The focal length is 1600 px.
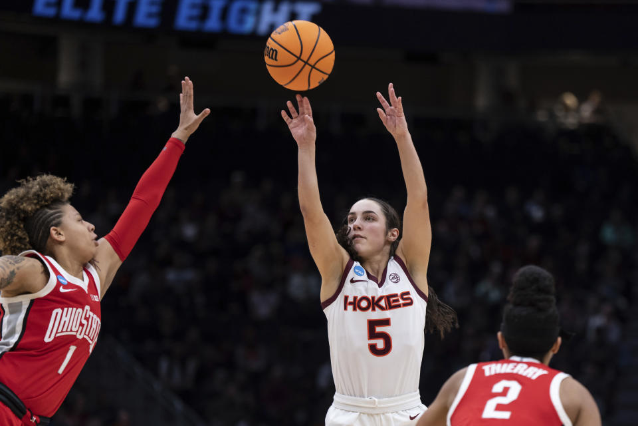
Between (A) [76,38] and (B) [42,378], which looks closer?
(B) [42,378]

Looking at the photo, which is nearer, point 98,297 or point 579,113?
point 98,297

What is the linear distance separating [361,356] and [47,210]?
1.95m

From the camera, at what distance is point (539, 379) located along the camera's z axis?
6.40 m

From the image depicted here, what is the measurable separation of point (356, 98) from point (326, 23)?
45.1ft

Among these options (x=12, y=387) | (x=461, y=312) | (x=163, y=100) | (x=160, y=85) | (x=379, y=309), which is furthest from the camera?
(x=160, y=85)

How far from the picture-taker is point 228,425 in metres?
23.6

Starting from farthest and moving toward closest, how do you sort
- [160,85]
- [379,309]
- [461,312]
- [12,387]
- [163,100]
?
[160,85], [163,100], [461,312], [379,309], [12,387]

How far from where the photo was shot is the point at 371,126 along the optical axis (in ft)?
120

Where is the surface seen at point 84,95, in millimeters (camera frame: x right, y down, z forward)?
(-4706, -2350, 32000)

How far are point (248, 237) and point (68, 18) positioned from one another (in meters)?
4.98

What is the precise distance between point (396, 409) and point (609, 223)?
969 inches

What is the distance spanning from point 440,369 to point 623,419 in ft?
13.3

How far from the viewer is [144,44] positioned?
4097 centimetres

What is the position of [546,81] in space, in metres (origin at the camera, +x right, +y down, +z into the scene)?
(6.77, -3.91, 47.53)

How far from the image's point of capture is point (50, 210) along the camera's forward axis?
7836 millimetres

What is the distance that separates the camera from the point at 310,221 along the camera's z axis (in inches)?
347

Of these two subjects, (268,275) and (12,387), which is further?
(268,275)

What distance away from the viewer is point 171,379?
24328 millimetres

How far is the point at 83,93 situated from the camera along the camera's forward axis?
32.0 m

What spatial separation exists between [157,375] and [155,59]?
58.5 ft

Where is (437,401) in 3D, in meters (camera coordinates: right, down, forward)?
(0.50, 0.79, 6.72)

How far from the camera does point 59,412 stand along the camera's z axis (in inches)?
863
